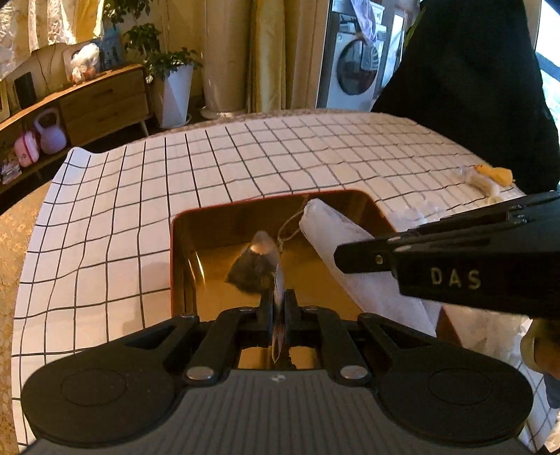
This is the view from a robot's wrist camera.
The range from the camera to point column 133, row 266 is 23 cm.
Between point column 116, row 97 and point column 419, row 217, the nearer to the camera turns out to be point column 419, row 217.
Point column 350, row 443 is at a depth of 4 cm.
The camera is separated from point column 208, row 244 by 24 cm.
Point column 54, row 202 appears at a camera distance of 28 cm.
